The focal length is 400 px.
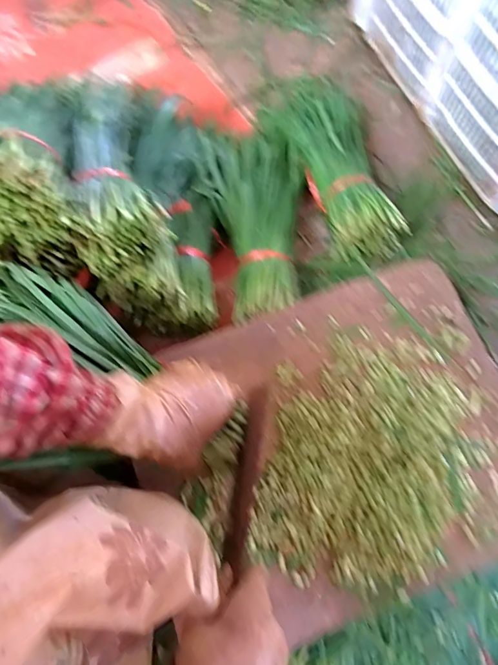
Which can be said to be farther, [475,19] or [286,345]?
[475,19]

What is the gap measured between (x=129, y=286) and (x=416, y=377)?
0.37 m

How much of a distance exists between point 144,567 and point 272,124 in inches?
27.57

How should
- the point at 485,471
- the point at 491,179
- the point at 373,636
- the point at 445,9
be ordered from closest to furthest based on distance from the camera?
the point at 485,471
the point at 373,636
the point at 445,9
the point at 491,179

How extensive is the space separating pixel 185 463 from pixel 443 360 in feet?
1.04

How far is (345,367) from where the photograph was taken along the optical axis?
0.46m

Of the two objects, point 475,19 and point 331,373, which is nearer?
point 331,373

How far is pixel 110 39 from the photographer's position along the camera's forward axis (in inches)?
32.99

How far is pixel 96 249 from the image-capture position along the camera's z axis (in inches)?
17.88

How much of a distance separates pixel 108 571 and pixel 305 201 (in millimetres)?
620

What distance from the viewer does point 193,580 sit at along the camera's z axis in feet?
0.90

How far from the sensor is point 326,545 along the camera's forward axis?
0.41 metres

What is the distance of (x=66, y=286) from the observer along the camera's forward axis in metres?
0.40

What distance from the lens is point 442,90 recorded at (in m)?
0.66

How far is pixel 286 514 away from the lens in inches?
16.44

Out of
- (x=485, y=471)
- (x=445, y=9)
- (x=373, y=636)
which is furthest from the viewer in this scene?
(x=445, y=9)

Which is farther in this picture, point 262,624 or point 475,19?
point 475,19

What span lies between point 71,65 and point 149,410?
0.86 meters

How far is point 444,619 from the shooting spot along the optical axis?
52.7cm

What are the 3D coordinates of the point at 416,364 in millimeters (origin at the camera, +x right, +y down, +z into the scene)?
(197, 37, 467)

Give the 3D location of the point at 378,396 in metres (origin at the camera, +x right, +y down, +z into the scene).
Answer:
(0.147, 0.072, 0.450)

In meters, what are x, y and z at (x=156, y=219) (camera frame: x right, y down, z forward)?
(-0.106, -0.130, 0.457)

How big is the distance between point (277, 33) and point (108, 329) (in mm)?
811
